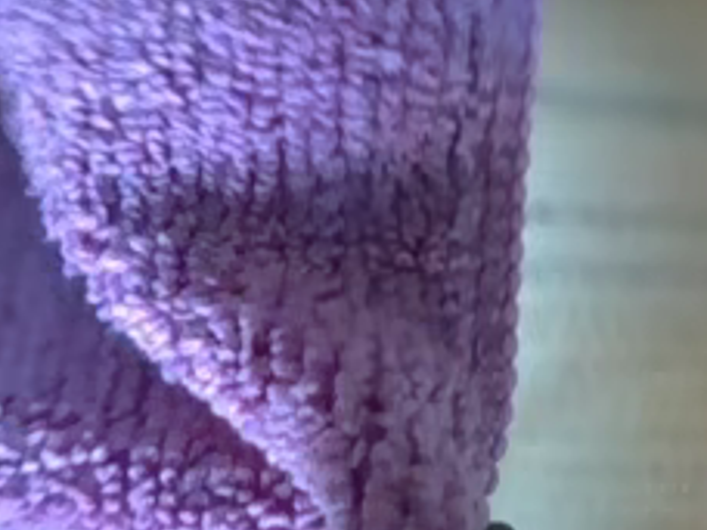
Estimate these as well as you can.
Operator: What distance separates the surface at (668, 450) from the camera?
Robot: 7.1 inches
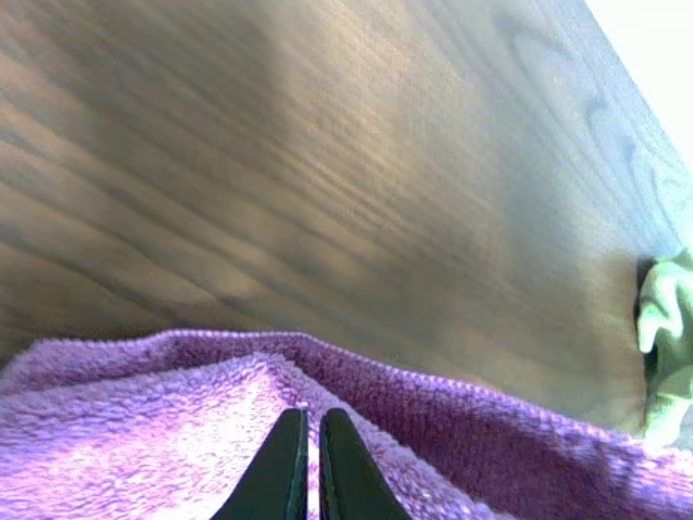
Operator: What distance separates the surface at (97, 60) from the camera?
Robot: 5.7 inches
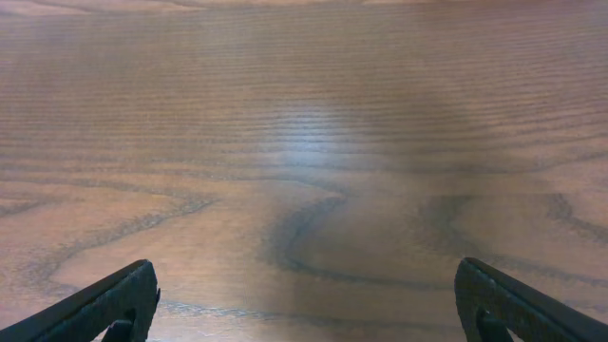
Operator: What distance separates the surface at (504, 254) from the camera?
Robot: 6.9 inches
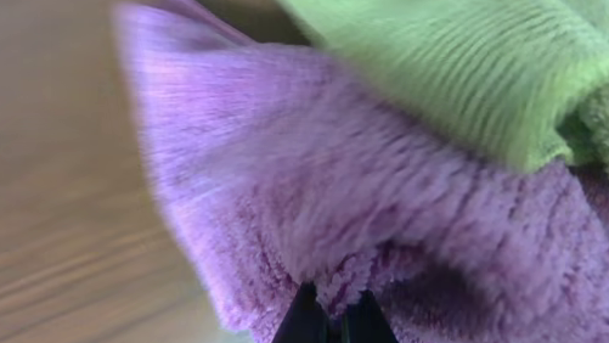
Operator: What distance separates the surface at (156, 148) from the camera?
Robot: 7.1 inches
